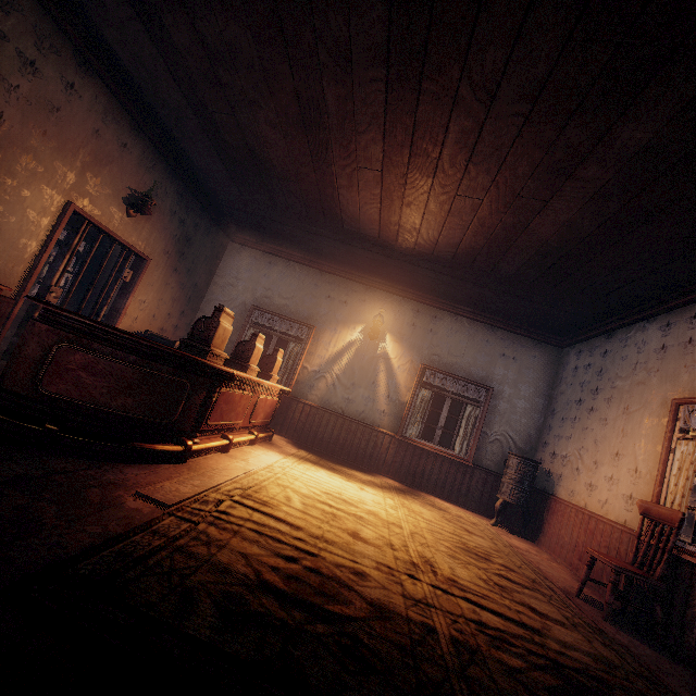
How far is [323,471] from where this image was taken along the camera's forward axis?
5.20 meters

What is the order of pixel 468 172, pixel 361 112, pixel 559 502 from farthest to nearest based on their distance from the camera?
pixel 559 502 → pixel 468 172 → pixel 361 112

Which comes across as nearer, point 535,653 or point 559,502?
point 535,653

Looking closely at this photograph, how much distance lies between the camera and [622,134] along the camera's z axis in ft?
9.58

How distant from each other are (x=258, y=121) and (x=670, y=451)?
20.4 ft

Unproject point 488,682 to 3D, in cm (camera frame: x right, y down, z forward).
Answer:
(68, 161, 167)

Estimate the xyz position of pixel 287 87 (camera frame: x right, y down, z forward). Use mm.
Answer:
(-639, -2755, 3682)

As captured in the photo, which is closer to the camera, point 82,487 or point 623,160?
point 82,487

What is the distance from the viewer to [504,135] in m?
3.32

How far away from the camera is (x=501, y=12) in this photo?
2424 mm

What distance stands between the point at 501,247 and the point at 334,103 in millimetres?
2958

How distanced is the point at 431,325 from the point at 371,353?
1455mm

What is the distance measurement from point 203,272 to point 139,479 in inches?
236

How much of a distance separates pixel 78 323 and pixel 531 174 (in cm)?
446

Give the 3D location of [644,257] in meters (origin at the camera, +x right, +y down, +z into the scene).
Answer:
(3.58, -1.10, 4.20)

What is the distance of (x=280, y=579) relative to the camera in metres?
1.90

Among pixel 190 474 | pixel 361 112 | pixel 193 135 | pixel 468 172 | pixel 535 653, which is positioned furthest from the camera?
pixel 193 135

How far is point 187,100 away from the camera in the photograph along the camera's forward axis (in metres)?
4.43

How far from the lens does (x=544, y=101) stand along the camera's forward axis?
9.49 feet

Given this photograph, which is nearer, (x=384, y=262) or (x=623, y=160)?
(x=623, y=160)

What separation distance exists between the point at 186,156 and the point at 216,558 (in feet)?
19.9

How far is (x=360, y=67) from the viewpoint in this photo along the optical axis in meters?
3.18

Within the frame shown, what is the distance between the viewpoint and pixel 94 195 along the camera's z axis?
474 centimetres
